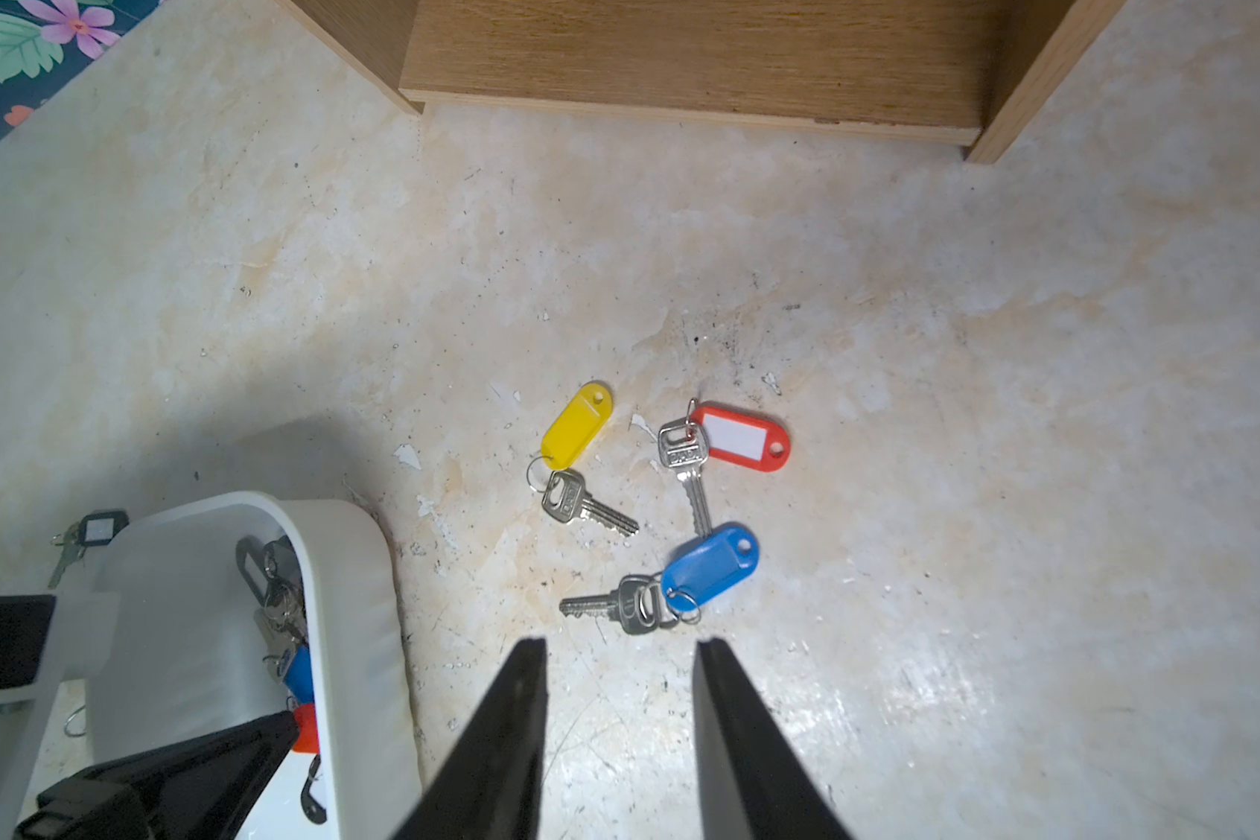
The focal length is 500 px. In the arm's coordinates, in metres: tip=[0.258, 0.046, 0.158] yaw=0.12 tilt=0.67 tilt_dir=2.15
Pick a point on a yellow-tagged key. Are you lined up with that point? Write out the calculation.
Yellow-tagged key: pixel (586, 413)
Going straight down, the gripper lands at: (708, 543)
Offset right in the image ≈ -0.061 m
Offset up in the image ≈ 0.057 m
Image right, in the arm's axes = (cos(yaw), sin(yaw)) = (cos(0.12), sin(0.12)) = (0.993, 0.120)
Image up, in the arm's axes = (-sin(yaw), cos(yaw)) = (-0.120, 0.993)
Move = offset right × image right + offset up × image up = -0.061 × (0.993, 0.120) + 0.057 × (-0.120, 0.993) = (-0.067, 0.049) m
Goal = tip + move = (0.258, 0.046) + (-0.067, 0.049) = (0.191, 0.095) m
Length of the move = √((-0.067)² + 0.049²) = 0.083 m
Lined up (within 0.02 m)? 0.083 ≥ 0.02, so no
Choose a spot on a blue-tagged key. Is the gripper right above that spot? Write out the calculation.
Blue-tagged key: pixel (720, 562)
Going straight down, the gripper lands at: (708, 543)
Offset right in the image ≈ 0.005 m
Offset up in the image ≈ -0.009 m
Image right, in the arm's axes = (cos(yaw), sin(yaw)) = (cos(0.12), sin(0.12)) = (0.993, 0.120)
Image up, in the arm's axes = (-sin(yaw), cos(yaw)) = (-0.120, 0.993)
Move = offset right × image right + offset up × image up = 0.005 × (0.993, 0.120) + (-0.009) × (-0.120, 0.993) = (0.006, -0.008) m
Goal = tip + move = (0.258, 0.046) + (0.006, -0.008) = (0.264, 0.038) m
Length of the move = √(0.006² + (-0.008)²) = 0.010 m
Lined up (within 0.02 m)? 0.010 < 0.02, so yes
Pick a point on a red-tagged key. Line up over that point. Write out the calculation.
Red-tagged key: pixel (750, 441)
Going straight down, the gripper lands at: (708, 543)
Offset right in the image ≈ 0.019 m
Offset up in the image ≈ 0.044 m
Image right, in the arm's axes = (cos(yaw), sin(yaw)) = (cos(0.12), sin(0.12)) = (0.993, 0.120)
Image up, in the arm's axes = (-sin(yaw), cos(yaw)) = (-0.120, 0.993)
Move = offset right × image right + offset up × image up = 0.019 × (0.993, 0.120) + 0.044 × (-0.120, 0.993) = (0.014, 0.046) m
Goal = tip + move = (0.258, 0.046) + (0.014, 0.046) = (0.272, 0.092) m
Length of the move = √(0.014² + 0.046²) = 0.048 m
Lined up already (within 0.02 m)? 0.048 ≥ 0.02, so no
